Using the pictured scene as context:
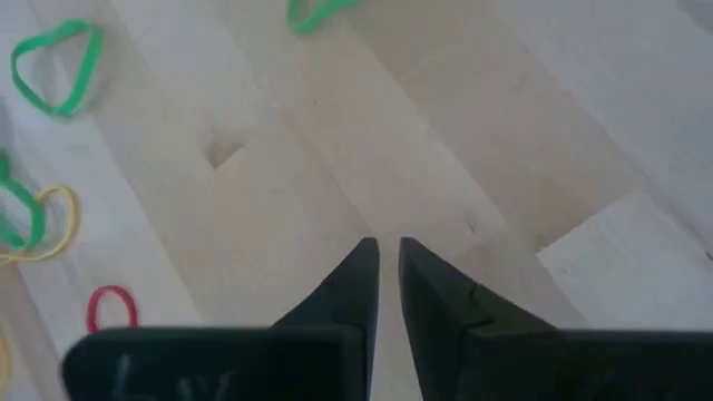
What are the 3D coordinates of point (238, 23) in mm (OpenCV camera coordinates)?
(-57, -88, 178)

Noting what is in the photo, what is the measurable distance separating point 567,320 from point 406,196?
7.5 centimetres

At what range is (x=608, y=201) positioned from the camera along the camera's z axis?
0.130 meters

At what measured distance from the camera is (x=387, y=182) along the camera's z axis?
0.153 metres

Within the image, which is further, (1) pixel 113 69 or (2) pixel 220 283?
(1) pixel 113 69

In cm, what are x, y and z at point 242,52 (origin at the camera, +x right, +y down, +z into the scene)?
(-5.5, -7.3, 17.7)

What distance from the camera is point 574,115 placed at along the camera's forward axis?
135 millimetres

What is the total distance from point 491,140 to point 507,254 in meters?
0.045

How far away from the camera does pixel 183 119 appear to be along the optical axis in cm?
18.4

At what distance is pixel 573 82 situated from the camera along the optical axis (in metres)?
0.136

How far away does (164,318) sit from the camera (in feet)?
0.590

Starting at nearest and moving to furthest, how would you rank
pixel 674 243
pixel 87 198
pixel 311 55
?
pixel 674 243
pixel 311 55
pixel 87 198

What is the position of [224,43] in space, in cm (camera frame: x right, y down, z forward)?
(-6.5, -7.9, 18.0)

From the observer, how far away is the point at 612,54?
133 mm

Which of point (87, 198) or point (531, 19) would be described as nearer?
point (531, 19)

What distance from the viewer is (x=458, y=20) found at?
14.9 cm

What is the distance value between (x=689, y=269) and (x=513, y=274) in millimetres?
56

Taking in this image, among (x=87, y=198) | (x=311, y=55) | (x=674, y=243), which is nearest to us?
(x=674, y=243)

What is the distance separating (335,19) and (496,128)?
87 millimetres

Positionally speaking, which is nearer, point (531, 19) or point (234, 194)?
point (531, 19)

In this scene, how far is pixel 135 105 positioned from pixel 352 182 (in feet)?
0.426

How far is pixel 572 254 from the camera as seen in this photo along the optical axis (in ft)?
0.434
